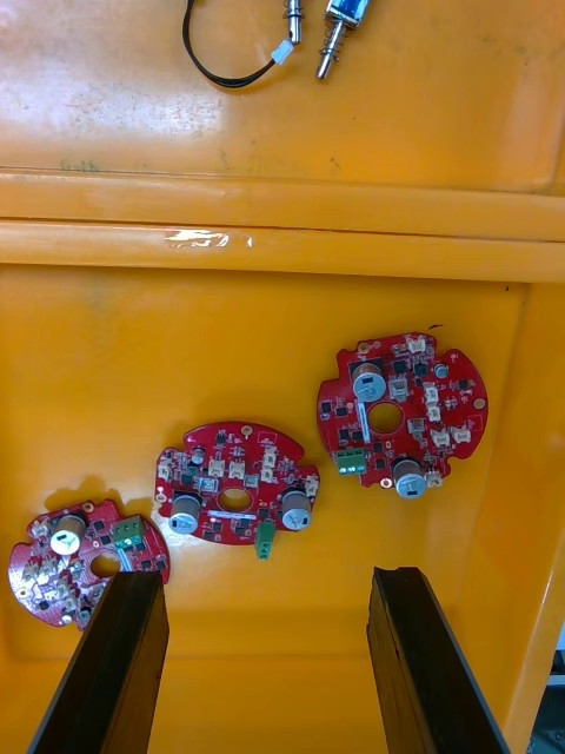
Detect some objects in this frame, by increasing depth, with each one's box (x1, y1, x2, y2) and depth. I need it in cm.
1. yellow plastic bin: [0, 0, 565, 754], 16.7 cm
2. black cable: [182, 0, 275, 88], 20.5 cm
3. red circuit board: [317, 332, 488, 488], 24.5 cm
4. red circuit board: [155, 422, 319, 545], 25.2 cm
5. red circuit board: [8, 500, 170, 630], 27.6 cm

